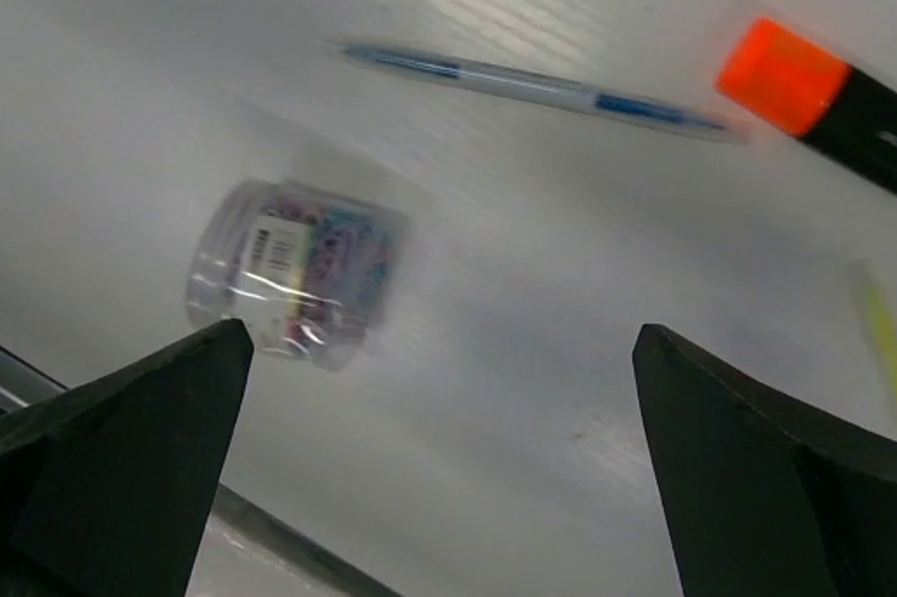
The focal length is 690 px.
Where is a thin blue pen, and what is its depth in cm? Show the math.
Location: (490, 79)
Edges: (341, 47), (737, 131)
Apparent size = sqrt((737 - 341)^2 + (131 - 47)^2) = 405 px
Physical size ≈ 14.6 cm
Distance = focal length * physical size / apparent size = 690 * 14.6 / 405 = 24.9 cm
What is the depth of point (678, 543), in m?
0.121
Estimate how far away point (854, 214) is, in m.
0.236
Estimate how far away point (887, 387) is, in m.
0.246
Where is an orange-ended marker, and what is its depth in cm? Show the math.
Location: (795, 84)
Edges: (852, 168), (895, 92)
Apparent size = sqrt((895 - 852)^2 + (168 - 92)^2) = 87 px
Physical size ≈ 2.6 cm
Distance = focal length * physical size / apparent size = 690 * 2.6 / 87 = 20.6 cm
